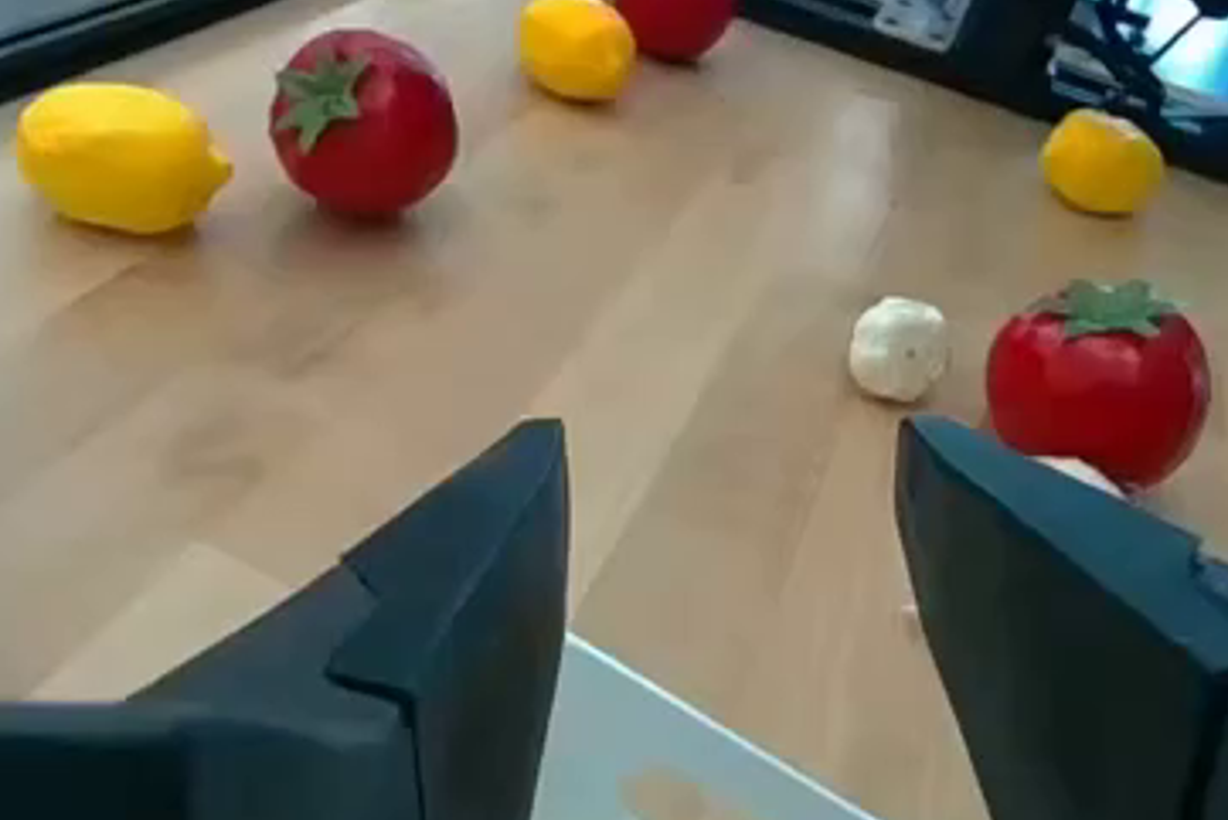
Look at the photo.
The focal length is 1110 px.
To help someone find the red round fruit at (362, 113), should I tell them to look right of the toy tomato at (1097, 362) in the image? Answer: no
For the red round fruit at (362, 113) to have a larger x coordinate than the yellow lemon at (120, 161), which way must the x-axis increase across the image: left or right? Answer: right
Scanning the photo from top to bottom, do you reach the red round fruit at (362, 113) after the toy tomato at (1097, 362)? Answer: no
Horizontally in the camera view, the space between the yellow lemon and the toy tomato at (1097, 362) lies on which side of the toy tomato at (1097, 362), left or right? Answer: left
